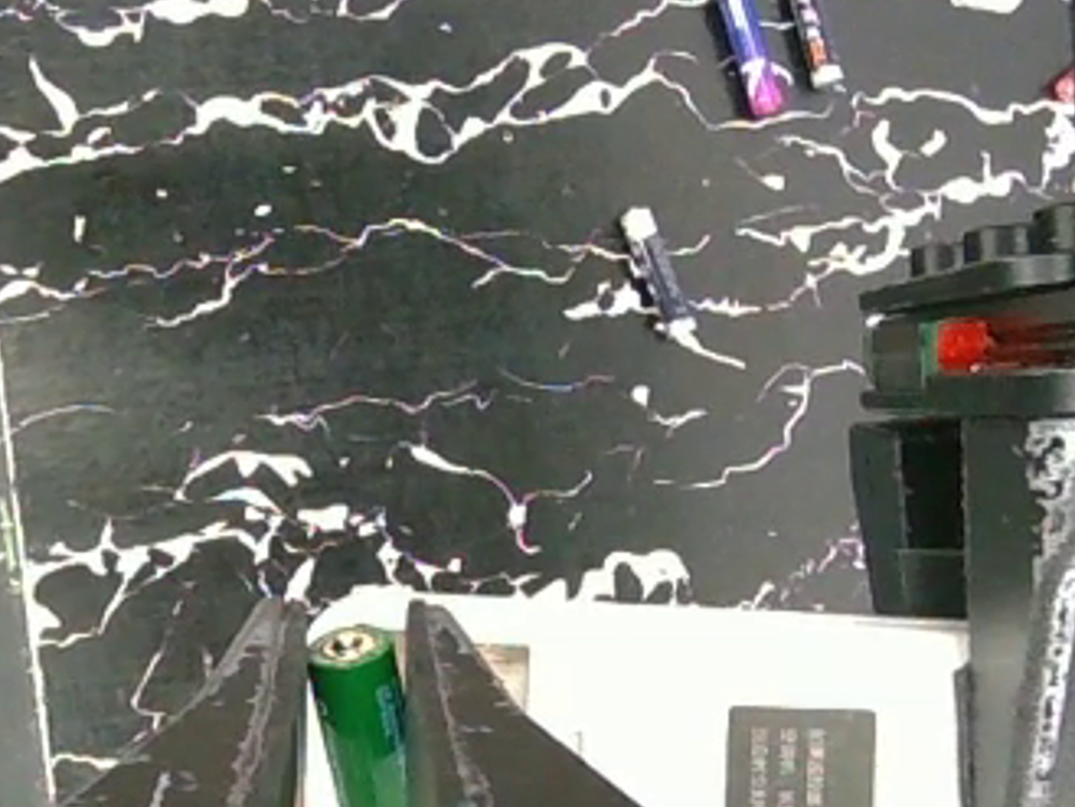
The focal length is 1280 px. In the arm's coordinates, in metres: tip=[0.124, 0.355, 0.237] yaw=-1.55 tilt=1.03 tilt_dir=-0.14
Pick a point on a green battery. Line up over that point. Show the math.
Green battery: pixel (364, 782)
Where the gripper would land: (360, 634)
Offset right in the picture ≈ -0.002 m
Offset up in the picture ≈ -0.016 m
Picture right, in the arm's axes = (cos(yaw), sin(yaw)) = (cos(-1.55), sin(-1.55)) = (0.021, -1.000)
Picture up, in the arm's axes = (-sin(yaw), cos(yaw)) = (1.000, 0.021)
Move = offset right × picture right + offset up × picture up = -0.002 × (0.021, -1.000) + (-0.016) × (1.000, 0.021) = (-0.016, 0.002) m
Target = tip + move = (0.124, 0.355) + (-0.016, 0.002) = (0.108, 0.357) m
Distance to move = √((-0.016)² + 0.002²) = 0.016 m
Lined up before the move (within 0.02 m)? 0.016 < 0.02, so yes
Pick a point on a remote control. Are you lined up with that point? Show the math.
Remote control: pixel (691, 717)
Where the gripper would land: (360, 634)
Offset right in the picture ≈ 0.036 m
Offset up in the picture ≈ -0.011 m
Picture right, in the arm's axes = (cos(yaw), sin(yaw)) = (cos(-1.55), sin(-1.55)) = (0.021, -1.000)
Picture up, in the arm's axes = (-sin(yaw), cos(yaw)) = (1.000, 0.021)
Move = offset right × picture right + offset up × picture up = 0.036 × (0.021, -1.000) + (-0.011) × (1.000, 0.021) = (-0.010, -0.036) m
Target = tip + move = (0.124, 0.355) + (-0.010, -0.036) = (0.114, 0.319) m
Distance to move = √((-0.010)² + (-0.036)²) = 0.037 m
Lined up (within 0.02 m)? 0.037 ≥ 0.02, so no
